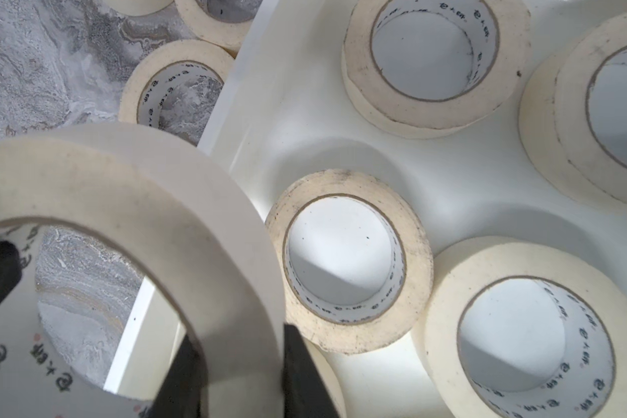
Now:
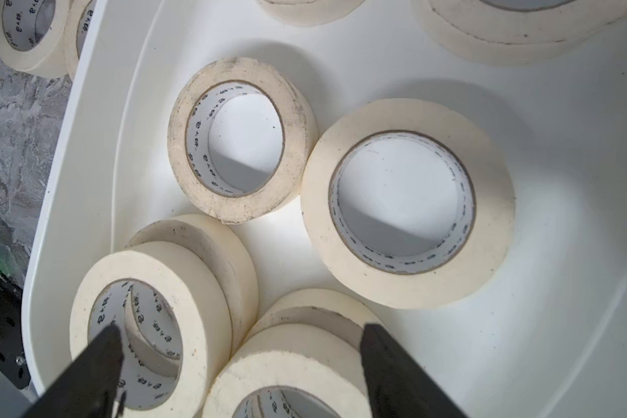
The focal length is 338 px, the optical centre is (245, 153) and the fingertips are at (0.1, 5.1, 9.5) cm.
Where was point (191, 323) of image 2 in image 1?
out of view
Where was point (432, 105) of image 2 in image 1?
[568, 256]
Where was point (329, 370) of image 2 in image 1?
out of view
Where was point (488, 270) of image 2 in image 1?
out of view
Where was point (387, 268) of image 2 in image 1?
out of view
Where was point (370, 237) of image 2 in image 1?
[476, 369]
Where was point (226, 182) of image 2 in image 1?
[312, 293]
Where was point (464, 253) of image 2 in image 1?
[604, 414]
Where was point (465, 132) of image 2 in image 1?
[604, 289]
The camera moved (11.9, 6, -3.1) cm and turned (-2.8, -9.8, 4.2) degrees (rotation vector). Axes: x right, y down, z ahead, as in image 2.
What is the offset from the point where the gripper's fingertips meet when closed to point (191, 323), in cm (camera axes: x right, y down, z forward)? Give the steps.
In image 1: out of view, so can't triangulate
Depth by eye ≈ 21.4 cm
Right of the camera ≈ -3.4 cm
Down from the camera ≈ 10.0 cm
Offset = (right, down, depth) - fingertips = (-3.4, 10.0, 21.4) - (0.1, 5.1, 9.5) = (-3.5, 4.9, 11.9) cm
Between the fingers? no
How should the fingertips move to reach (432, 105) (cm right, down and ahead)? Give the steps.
In image 1: (568, 256)
Lens distortion: small
With the camera's turn undone = (568, 256) rotated by (2.8, 9.8, -4.2) degrees = (704, 227)
Disparity in x = 704 - 432 = 272 px
Pixels from centre = 704 - 245 = 459 px
Depth = (focal length * move right - pixels from centre * move ahead) / disparity = (338 * 11.9 - 459 * (-3.1)) / 272 = (4022.2 - (-1422.9)) / 272 = 5445.1 / 272 = 20.0 cm
Right of the camera = (x - centre x) * depth / focal length = (432 - 245) * 20.0 / 338 = 11.1 cm
Down from the camera = (y - centre y) * depth / focal length = (105 - 153) * 20.0 / 338 = -2.8 cm
Offset = (right, down, depth) - fingertips = (11.1, -2.8, 20.0) - (0.1, 5.1, 9.5) = (11.0, -7.9, 10.5) cm
Between the fingers? no
